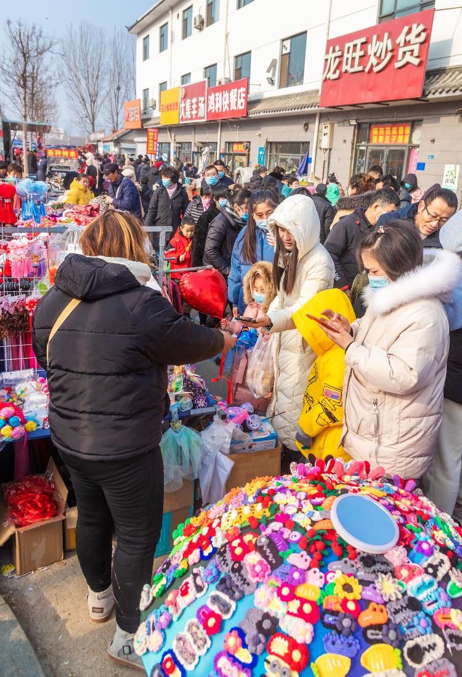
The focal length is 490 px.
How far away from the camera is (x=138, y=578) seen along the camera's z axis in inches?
77.6

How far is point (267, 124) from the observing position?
16.6 metres

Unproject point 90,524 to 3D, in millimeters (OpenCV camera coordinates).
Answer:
(-575, 763, 2010)

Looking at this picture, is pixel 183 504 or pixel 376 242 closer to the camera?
pixel 376 242

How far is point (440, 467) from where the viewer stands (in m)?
2.72

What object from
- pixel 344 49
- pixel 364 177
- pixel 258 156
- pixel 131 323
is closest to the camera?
pixel 131 323

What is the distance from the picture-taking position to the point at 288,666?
3.44 ft

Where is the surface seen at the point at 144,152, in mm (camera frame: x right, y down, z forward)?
(-5366, -11535, 30391)

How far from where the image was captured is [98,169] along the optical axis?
47.6 ft

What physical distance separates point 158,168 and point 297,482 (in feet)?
41.7

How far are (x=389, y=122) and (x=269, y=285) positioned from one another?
31.1 ft

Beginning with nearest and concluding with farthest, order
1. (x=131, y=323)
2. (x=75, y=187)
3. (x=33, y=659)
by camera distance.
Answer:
(x=131, y=323) → (x=33, y=659) → (x=75, y=187)

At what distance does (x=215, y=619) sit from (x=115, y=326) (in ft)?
3.02

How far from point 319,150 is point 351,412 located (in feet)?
42.1

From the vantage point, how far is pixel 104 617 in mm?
2217

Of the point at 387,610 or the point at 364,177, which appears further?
the point at 364,177

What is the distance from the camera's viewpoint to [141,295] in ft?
5.49

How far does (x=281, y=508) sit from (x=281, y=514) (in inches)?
1.0

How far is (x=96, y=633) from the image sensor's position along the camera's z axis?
2.18 meters

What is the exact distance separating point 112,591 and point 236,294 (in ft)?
9.36

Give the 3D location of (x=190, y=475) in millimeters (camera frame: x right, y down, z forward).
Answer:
(-224, 751, 2680)

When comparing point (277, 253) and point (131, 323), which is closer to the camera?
point (131, 323)

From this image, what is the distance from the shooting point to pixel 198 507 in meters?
2.91
